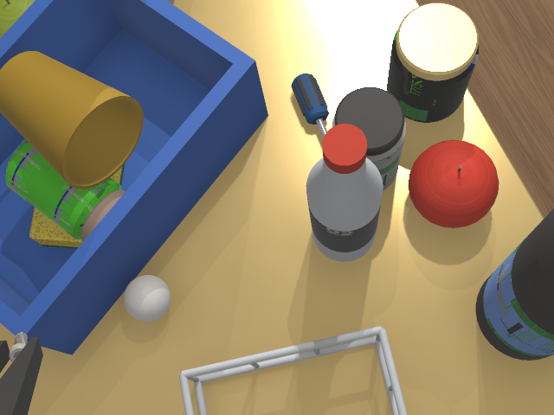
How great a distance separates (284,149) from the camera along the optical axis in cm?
76.1

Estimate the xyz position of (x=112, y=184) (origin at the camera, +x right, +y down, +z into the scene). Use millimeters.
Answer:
(-145, -20, 677)

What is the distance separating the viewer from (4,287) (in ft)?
2.277

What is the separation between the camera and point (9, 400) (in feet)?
1.356

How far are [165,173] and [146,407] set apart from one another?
0.725 feet

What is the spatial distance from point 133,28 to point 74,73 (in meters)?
0.156

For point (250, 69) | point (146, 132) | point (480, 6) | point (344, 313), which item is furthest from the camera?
point (480, 6)

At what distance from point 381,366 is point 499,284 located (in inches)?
5.86

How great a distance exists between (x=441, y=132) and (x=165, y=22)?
0.285 metres

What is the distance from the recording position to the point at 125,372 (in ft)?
2.337

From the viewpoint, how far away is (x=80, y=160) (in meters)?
0.675

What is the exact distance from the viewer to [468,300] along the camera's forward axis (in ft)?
2.312

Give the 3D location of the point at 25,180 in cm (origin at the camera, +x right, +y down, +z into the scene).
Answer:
(-21.9, -2.4, 67.0)

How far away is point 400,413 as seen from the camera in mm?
612

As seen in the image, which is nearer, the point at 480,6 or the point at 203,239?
the point at 203,239

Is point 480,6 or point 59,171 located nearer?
point 59,171

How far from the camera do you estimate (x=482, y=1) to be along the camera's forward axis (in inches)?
62.86
